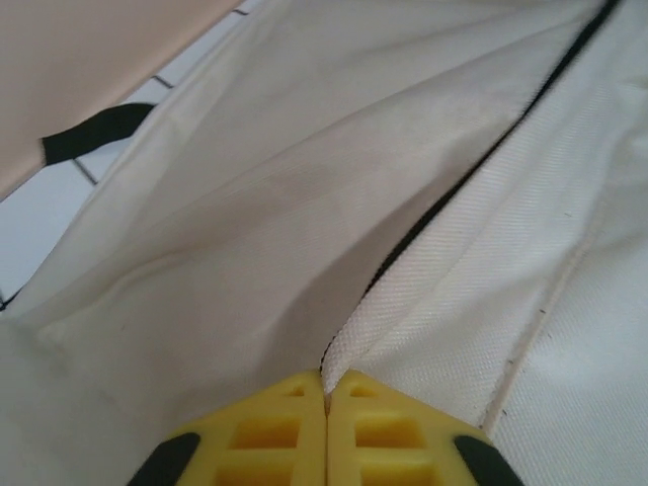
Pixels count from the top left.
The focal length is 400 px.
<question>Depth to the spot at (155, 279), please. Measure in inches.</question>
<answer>~8.3 inches.</answer>
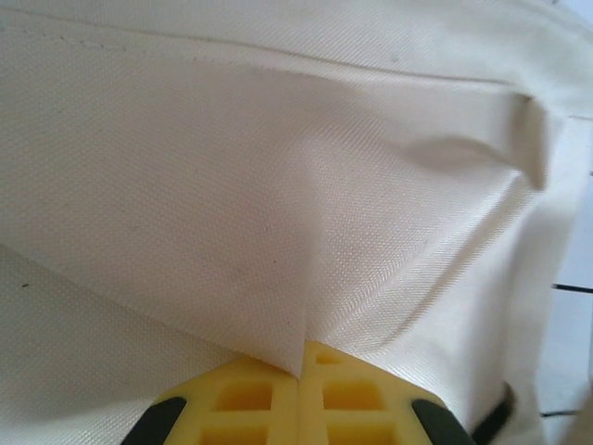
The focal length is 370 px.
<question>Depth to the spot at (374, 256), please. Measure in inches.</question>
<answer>~5.6 inches.</answer>
